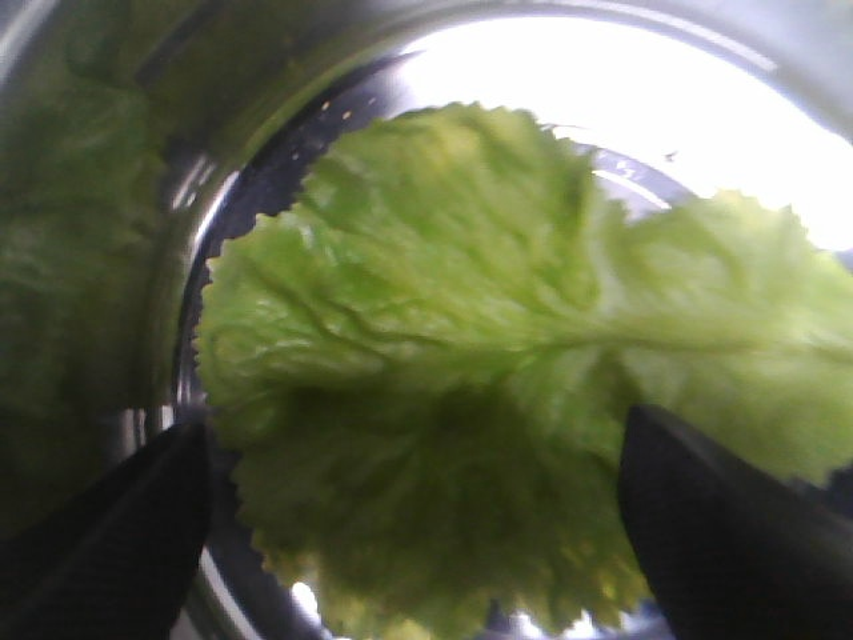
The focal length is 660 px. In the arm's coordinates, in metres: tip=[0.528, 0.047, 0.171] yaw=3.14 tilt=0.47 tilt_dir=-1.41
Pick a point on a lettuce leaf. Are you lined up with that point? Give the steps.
Lettuce leaf: pixel (440, 387)
Going straight down, the gripper lands at: (414, 453)
Gap right in the image: about 0.005 m
Gap up in the image: about 0.013 m
Image right, in the arm's axes = (cos(yaw), sin(yaw)) = (cos(3.14), sin(3.14)) = (-1.000, 0.002)
Image up, in the arm's axes = (-sin(yaw), cos(yaw)) = (-0.002, -1.000)
Move = gap right * image right + gap up * image up = 0.005 * (-1.000, 0.002) + 0.013 * (-0.002, -1.000) = (-0.005, -0.013) m
New position = tip + move = (0.528, 0.047) + (-0.005, -0.013) = (0.523, 0.034) m
Length of the move = sqrt((-0.005)^2 + (-0.013)^2) = 0.014 m
Lined up (within 0.02 m)? 0.014 < 0.02, so yes
